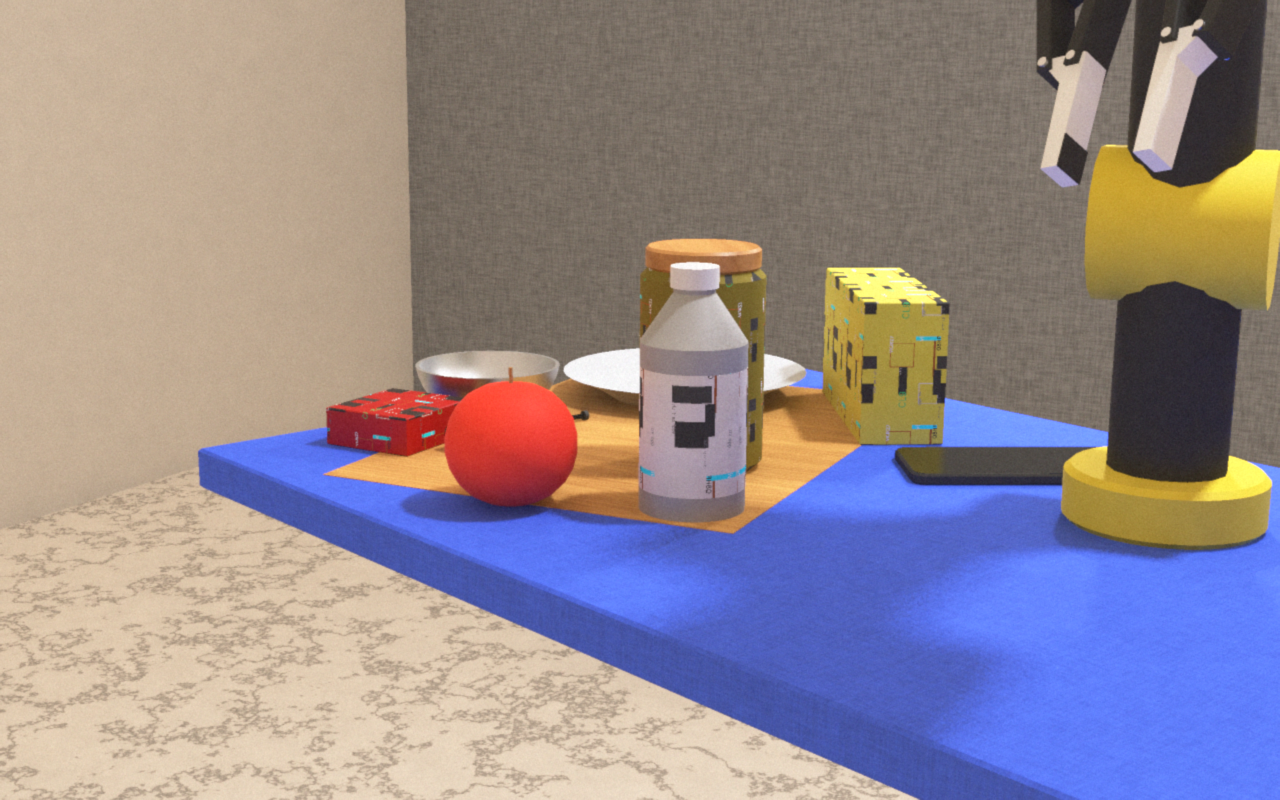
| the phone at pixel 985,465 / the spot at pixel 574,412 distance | 0.34 m |
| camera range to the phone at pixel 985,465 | 1.14 m |
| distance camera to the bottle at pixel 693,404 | 1.01 m |
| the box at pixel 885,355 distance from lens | 1.21 m |
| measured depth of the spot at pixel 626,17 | 5.04 m |
